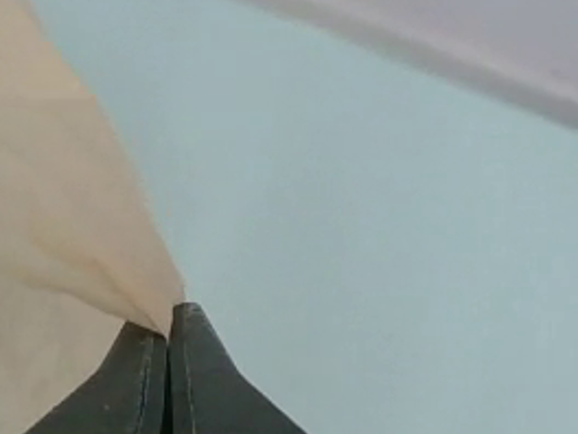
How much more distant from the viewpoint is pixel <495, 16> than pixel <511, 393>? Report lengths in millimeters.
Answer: 81
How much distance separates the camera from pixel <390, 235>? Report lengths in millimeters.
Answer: 502
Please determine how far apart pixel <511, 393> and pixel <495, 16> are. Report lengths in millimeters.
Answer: 237
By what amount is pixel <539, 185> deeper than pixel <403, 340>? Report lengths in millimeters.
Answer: 83
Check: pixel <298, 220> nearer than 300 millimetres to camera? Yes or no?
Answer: no
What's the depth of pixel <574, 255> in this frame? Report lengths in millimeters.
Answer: 540
